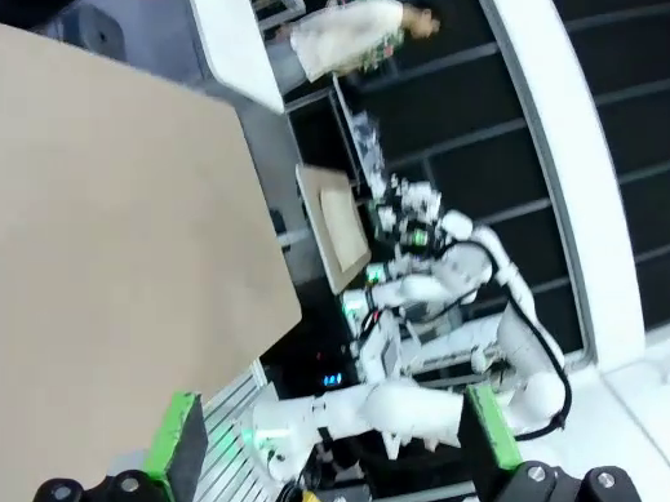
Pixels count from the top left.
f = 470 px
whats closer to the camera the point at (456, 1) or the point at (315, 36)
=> point at (315, 36)
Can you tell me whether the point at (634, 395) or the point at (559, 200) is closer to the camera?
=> point at (634, 395)
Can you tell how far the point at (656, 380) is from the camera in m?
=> 3.22
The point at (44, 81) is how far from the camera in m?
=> 0.52
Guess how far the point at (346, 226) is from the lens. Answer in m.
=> 2.52
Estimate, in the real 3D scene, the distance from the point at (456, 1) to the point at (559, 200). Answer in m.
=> 2.12
